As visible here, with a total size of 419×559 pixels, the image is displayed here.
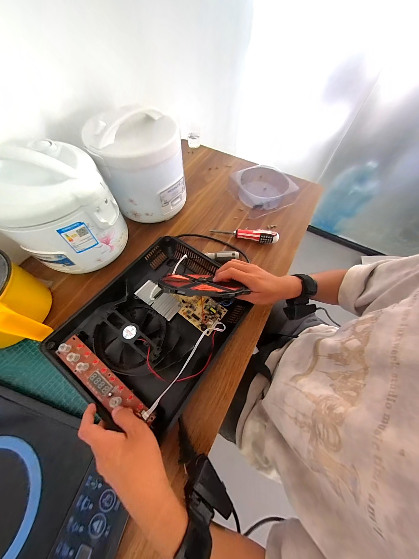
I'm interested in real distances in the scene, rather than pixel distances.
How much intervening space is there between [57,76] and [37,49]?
0.059 m

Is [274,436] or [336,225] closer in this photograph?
[274,436]

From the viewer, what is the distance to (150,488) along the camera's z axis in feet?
0.678

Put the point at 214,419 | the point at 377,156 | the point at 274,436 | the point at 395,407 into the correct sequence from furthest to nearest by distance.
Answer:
the point at 377,156
the point at 214,419
the point at 274,436
the point at 395,407

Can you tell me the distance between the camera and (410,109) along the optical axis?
3.040 feet

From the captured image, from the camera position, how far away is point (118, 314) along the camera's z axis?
36.9 cm

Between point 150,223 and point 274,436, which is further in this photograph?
point 150,223

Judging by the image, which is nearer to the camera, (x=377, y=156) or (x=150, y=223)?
(x=150, y=223)

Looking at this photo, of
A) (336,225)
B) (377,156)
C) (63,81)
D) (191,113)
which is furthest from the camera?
(336,225)

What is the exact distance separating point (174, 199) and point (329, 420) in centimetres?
52.6

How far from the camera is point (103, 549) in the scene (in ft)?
0.807

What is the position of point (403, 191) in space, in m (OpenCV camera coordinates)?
(1.153, -0.521, 1.086)

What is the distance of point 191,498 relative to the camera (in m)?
0.227

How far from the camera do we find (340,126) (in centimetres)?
180.5

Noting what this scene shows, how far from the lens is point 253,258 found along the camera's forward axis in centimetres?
49.6

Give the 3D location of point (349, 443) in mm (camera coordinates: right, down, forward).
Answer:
(142, 166, 186)

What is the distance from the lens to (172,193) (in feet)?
1.550

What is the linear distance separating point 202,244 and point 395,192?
1.360 m

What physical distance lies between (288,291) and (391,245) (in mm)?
1576

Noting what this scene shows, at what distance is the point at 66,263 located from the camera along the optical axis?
15.14 inches

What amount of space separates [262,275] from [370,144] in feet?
4.310

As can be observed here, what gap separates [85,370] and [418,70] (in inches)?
60.05

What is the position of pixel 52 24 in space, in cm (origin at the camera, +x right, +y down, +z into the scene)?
(-40.8, -66.1, 47.5)
